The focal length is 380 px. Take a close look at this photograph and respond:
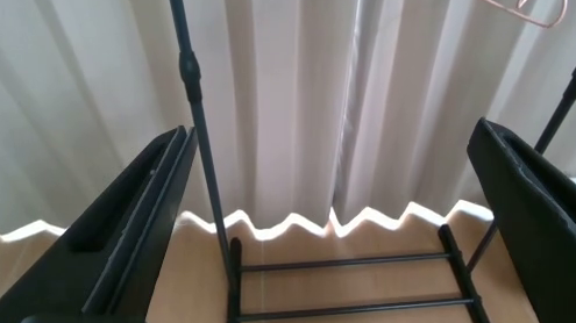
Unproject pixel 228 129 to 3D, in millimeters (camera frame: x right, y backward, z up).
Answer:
(-171, -1110, 94)

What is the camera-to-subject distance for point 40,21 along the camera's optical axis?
2.797 ft

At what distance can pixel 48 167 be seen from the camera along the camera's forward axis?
1.213 m

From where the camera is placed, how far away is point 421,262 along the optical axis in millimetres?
1329

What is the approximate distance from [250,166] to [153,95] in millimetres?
351

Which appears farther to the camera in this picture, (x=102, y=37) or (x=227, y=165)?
(x=227, y=165)

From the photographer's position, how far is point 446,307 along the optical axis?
120.8 centimetres

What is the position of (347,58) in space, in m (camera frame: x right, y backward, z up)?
(0.147, -0.930, 0.256)

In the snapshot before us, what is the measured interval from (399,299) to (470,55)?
78.3 cm

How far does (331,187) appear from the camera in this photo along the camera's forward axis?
1.265 metres

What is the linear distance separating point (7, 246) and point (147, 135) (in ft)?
2.550

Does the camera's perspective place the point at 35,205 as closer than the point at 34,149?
No

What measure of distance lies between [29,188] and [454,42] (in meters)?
1.371

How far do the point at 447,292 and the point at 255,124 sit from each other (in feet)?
2.751

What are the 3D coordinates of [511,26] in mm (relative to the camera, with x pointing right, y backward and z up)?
(543, -888, 330)

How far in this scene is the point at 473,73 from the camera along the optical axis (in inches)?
39.82

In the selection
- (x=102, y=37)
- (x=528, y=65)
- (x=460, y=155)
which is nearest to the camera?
(x=102, y=37)

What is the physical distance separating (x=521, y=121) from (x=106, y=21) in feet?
3.910

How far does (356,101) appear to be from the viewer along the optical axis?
1.026 m

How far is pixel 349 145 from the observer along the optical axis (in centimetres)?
114.0

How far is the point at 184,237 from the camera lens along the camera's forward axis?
4.677ft

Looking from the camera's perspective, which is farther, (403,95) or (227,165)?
(227,165)

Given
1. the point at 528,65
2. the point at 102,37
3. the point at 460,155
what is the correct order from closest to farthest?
1. the point at 102,37
2. the point at 528,65
3. the point at 460,155
